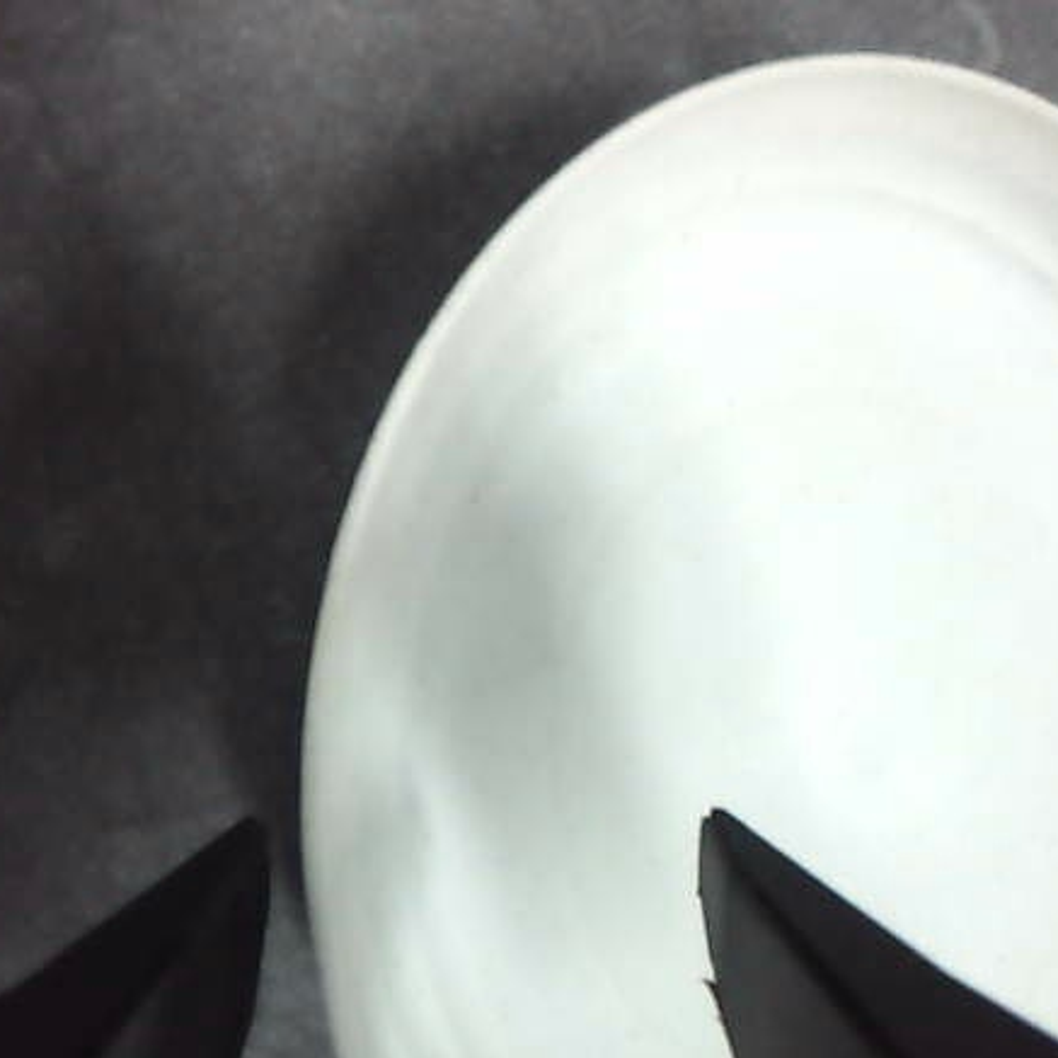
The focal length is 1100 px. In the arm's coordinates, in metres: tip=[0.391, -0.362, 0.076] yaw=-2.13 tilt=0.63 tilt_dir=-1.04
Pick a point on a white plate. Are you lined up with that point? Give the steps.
White plate: pixel (800, 490)
Spot straight below the gripper: (417, 836)
Gap right in the picture: about 0.069 m
Gap up in the picture: about 0.057 m
Picture right, in the arm's axes = (cos(yaw), sin(yaw)) = (cos(-2.13), sin(-2.13)) = (-0.531, -0.848)
Picture up, in the arm's axes = (-sin(yaw), cos(yaw)) = (0.848, -0.531)
Move = gap right * picture right + gap up * picture up = 0.069 * (-0.531, -0.848) + 0.057 * (0.848, -0.531) = (0.012, -0.089) m
Target = tip + move = (0.391, -0.362) + (0.012, -0.089) = (0.403, -0.451) m
Distance to move = sqrt(0.012^2 + (-0.089)^2) = 0.090 m
Lined up (within 0.02 m)? 0.090 >= 0.02, so no
